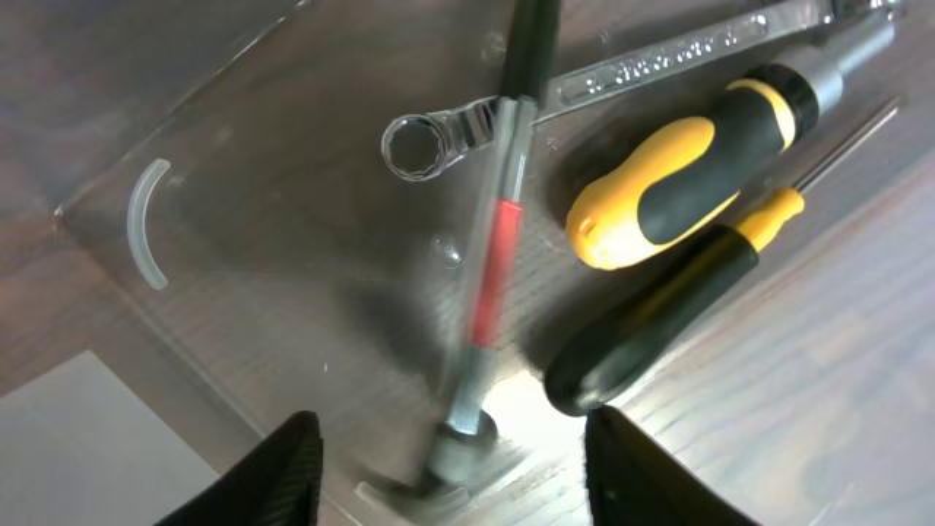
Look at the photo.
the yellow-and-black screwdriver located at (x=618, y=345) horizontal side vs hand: Right
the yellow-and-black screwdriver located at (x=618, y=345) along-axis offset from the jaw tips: 2 inches
